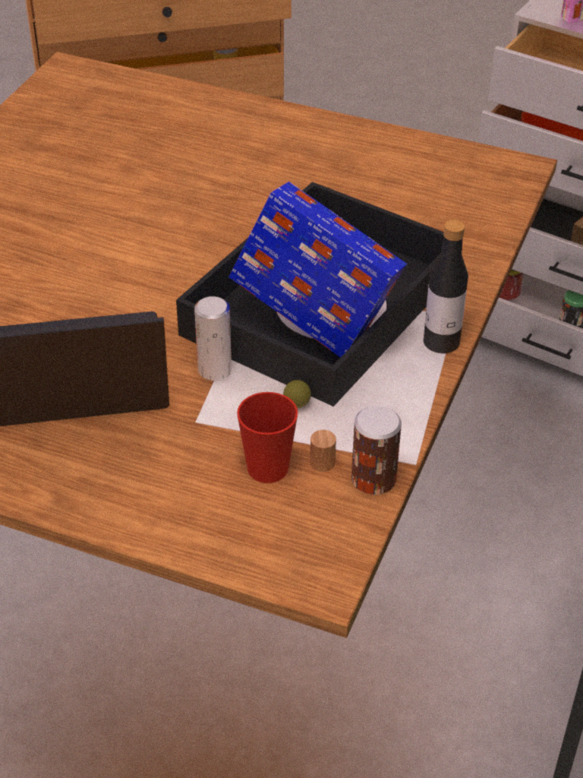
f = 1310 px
Taking depth into account, the bottle near x=446, y=293 and the box near x=316, y=269 are 0.2m apart.
The box near x=316, y=269 lies at roughly 2.0m from the camera.
The camera is separated from the can near x=376, y=450 by 1.8m.
Weighing the spot at x=503, y=539 against the bottle near x=446, y=293 for camera distance, the nearer is the bottle near x=446, y=293.
Of the ball near x=297, y=393 and the spot at x=323, y=667, the camera is closer to the ball near x=297, y=393.
The distance from the camera to the spot at x=322, y=302 is 2.0m.
From the camera, the spot at x=450, y=34 is more distant than the spot at x=351, y=480 by 2.9m.
